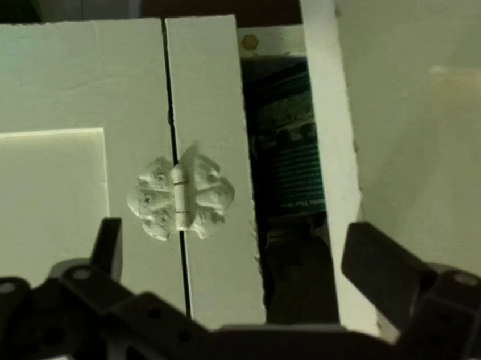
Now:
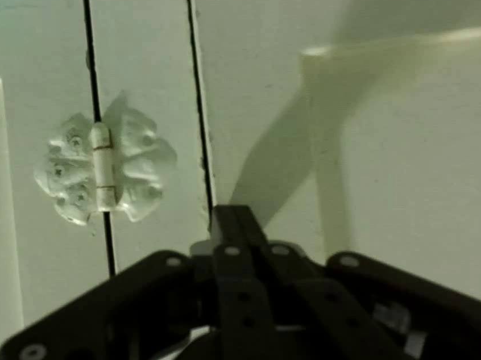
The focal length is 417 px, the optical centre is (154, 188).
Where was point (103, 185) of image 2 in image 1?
[181, 211]
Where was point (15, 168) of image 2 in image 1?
[112, 196]
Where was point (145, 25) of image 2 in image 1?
[212, 94]
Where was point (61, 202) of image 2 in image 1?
[148, 222]
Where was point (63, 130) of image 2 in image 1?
[150, 168]
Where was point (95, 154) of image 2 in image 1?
[176, 188]
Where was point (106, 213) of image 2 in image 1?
[181, 232]
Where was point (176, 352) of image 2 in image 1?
on the gripper
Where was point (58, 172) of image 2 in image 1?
[147, 200]
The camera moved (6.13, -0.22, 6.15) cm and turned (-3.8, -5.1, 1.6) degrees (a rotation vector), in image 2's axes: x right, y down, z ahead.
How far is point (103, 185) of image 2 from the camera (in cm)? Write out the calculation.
In image 1: (181, 211)
Lens distortion: small
Without the rotation = (181, 211) rotated by (3.8, 5.1, -1.6) degrees = (219, 182)
Disparity in x = 219 - 103 = 116 px
Pixels from centre = 219 - 154 = 65 px
Depth = (focal length * move right - pixels from centre * move ahead) / disparity = (417 * 6.13 - 65 * 6.15) / 116 = (2556.21 - 399.75) / 116 = 2156.46 / 116 = 18.6 cm
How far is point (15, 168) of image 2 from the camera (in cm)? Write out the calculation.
In image 1: (112, 196)
Lens distortion: small
Without the rotation = (112, 196) rotated by (3.8, 5.1, -1.6) degrees = (149, 169)
Disparity in x = 149 - 15 = 134 px
Pixels from centre = 149 - 154 = -5 px
Depth = (focal length * move right - pixels from centre * move ahead) / disparity = (417 * 6.13 - (-5) * 6.15) / 134 = (2556.21 - (-30.75)) / 134 = 2586.96 / 134 = 19.3 cm
